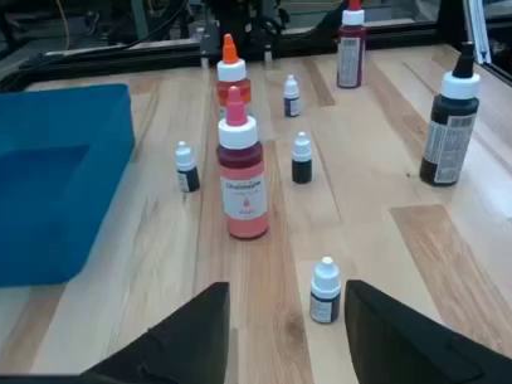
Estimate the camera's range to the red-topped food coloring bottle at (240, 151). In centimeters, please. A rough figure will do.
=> about 29 centimeters
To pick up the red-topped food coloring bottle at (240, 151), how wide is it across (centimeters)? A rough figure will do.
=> about 3 centimeters
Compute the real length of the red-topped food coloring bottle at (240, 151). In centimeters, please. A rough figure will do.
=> about 12 centimeters
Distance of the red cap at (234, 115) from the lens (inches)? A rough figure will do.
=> about 11 inches
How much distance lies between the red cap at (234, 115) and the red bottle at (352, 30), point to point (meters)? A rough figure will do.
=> about 0.34 meters
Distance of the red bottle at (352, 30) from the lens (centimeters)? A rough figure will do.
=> about 53 centimeters
